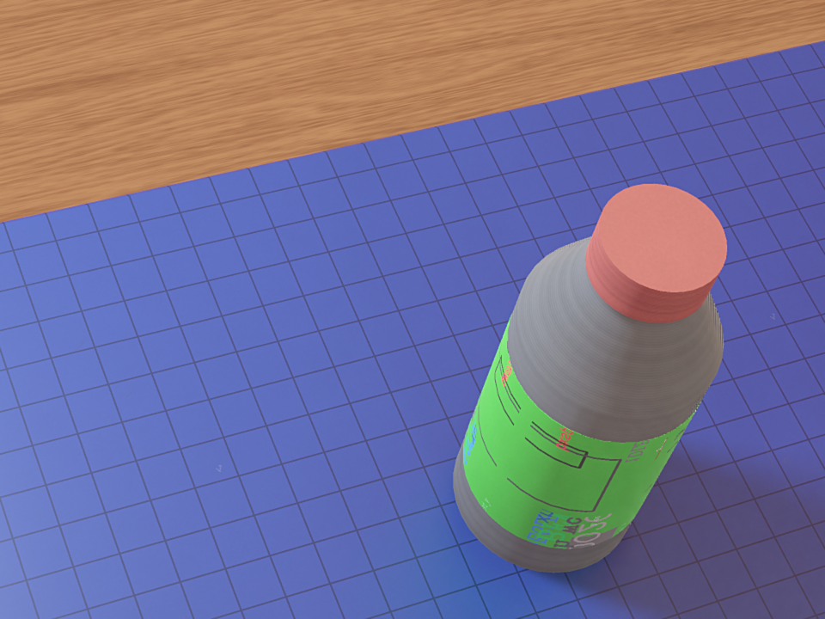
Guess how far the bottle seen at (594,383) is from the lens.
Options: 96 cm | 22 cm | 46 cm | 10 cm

46 cm

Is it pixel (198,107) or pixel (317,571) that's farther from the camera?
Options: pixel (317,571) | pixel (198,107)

pixel (198,107)

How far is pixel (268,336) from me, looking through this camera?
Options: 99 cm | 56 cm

56 cm

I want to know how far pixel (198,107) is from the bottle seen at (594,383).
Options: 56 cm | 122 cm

122 cm

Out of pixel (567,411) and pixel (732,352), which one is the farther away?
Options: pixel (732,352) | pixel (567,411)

pixel (732,352)

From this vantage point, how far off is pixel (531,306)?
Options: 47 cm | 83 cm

47 cm

